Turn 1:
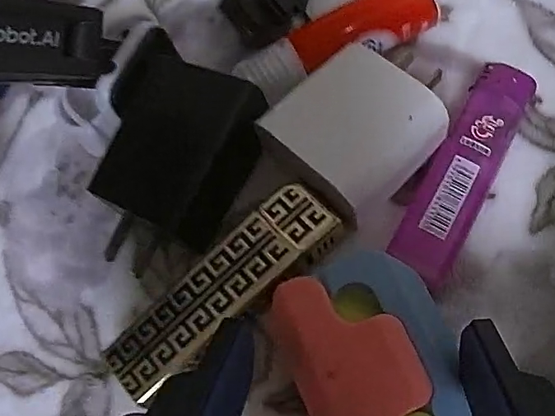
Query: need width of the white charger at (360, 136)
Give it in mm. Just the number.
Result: 42
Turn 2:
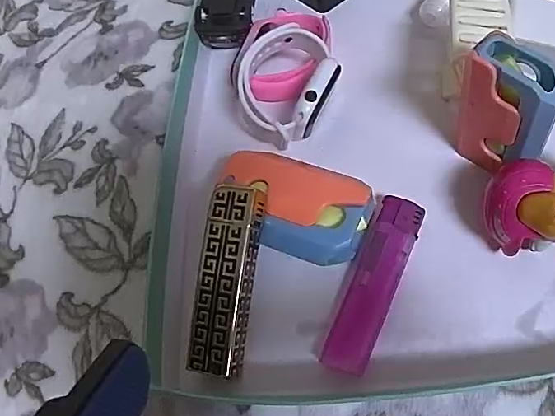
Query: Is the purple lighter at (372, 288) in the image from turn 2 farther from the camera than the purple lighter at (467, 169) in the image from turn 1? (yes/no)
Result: yes
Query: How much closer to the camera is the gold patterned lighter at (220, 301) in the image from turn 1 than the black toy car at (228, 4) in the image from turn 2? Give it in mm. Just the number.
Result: 144
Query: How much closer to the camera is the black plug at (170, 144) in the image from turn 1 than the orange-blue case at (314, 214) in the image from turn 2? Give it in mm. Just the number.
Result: 74
